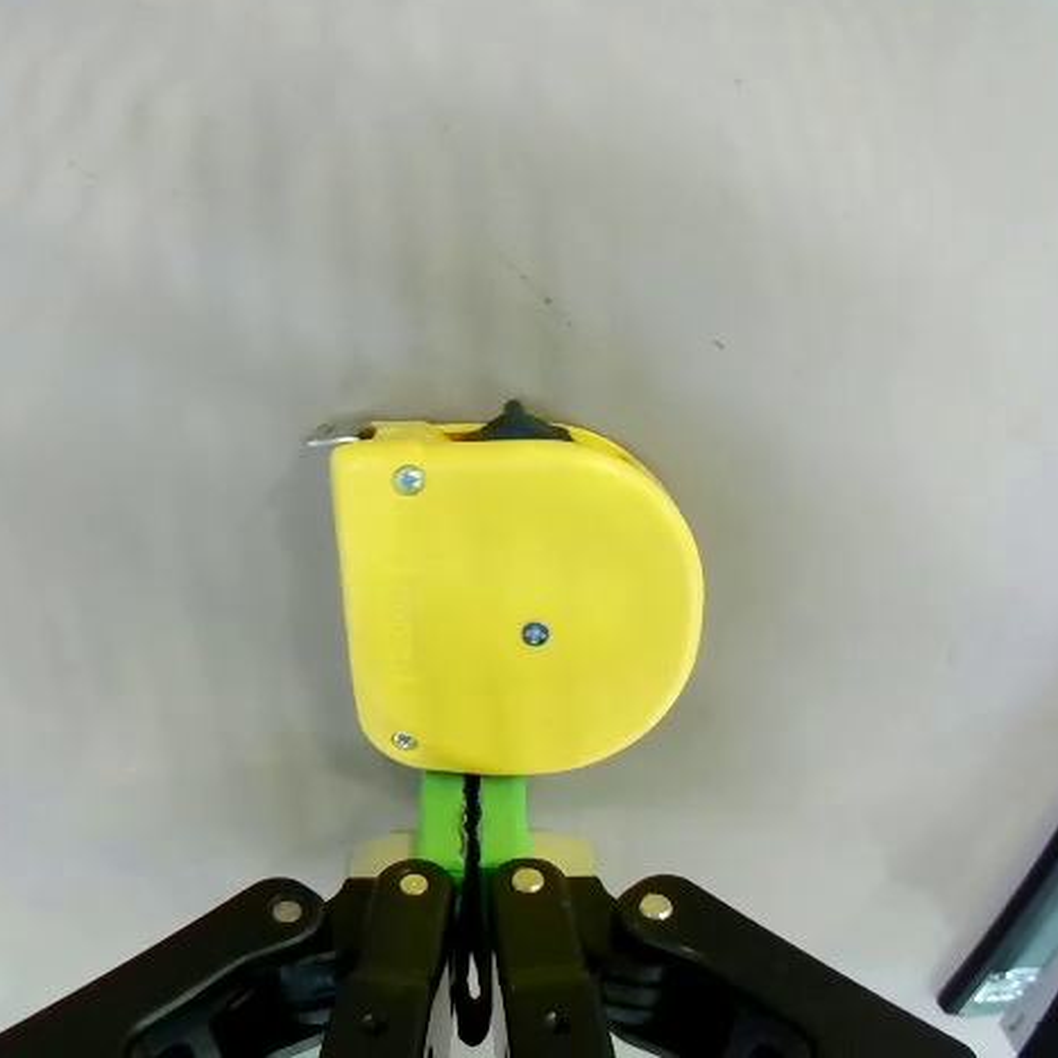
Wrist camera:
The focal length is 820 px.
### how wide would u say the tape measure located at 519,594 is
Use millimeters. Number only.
51

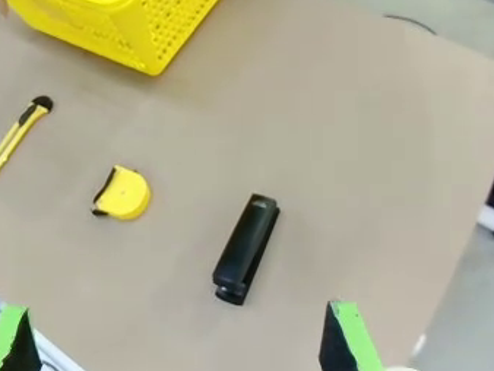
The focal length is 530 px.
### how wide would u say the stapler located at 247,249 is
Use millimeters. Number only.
38

